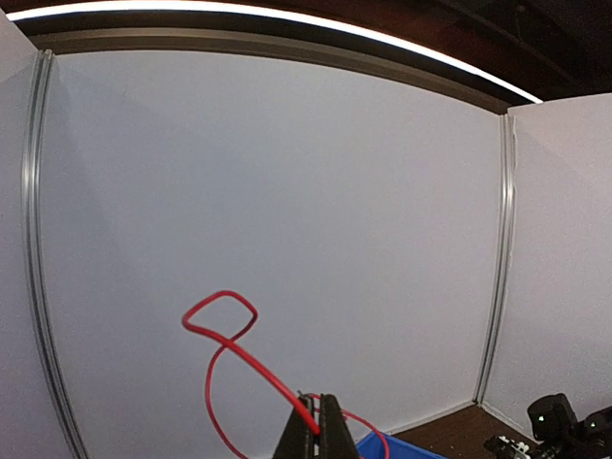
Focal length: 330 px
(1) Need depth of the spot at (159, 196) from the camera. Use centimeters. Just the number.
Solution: 58.4
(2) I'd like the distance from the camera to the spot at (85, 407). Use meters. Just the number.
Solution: 0.541
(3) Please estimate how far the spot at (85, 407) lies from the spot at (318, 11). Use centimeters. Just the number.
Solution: 269.3
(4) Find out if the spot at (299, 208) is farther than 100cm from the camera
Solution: No.
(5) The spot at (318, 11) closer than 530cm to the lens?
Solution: Yes.
